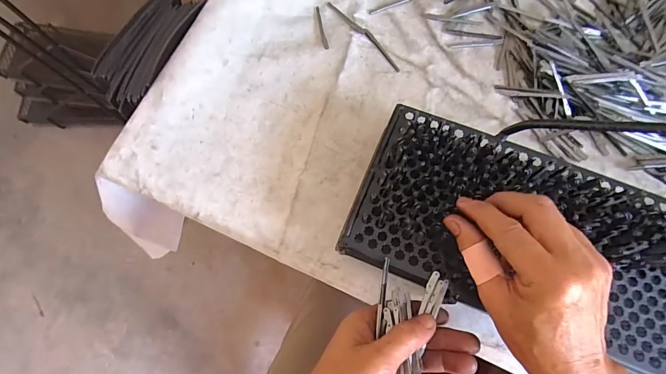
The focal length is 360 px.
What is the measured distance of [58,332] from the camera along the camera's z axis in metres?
0.920

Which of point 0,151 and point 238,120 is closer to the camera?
point 238,120

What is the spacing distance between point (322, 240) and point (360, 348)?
5.11 inches

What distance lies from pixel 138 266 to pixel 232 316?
28.9 centimetres

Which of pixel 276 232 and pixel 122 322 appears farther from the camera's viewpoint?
pixel 122 322

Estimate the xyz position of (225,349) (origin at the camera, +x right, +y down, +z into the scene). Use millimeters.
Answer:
(-263, 399, 891)

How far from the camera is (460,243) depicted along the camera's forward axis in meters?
0.251

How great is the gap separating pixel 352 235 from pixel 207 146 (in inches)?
7.94

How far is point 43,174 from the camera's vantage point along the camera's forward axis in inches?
41.87

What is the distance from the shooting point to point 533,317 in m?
0.208

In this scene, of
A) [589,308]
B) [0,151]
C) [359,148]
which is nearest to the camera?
[589,308]

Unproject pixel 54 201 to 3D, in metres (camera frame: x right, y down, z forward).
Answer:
(-0.789, 0.042, 1.029)

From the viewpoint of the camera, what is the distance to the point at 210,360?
88.5cm

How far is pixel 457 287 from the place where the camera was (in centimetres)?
27.9

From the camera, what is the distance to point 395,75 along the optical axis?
0.414m

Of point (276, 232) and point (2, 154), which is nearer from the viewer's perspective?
point (276, 232)

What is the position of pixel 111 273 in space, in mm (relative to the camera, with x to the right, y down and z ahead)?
(-584, 229, 960)

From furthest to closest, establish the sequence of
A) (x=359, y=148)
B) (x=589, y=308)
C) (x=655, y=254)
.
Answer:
(x=359, y=148) > (x=655, y=254) > (x=589, y=308)

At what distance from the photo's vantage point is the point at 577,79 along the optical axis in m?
0.387

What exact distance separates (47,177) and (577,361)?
129.7 cm

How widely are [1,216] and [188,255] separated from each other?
579mm

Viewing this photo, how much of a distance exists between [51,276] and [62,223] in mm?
144

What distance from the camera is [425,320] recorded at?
261mm
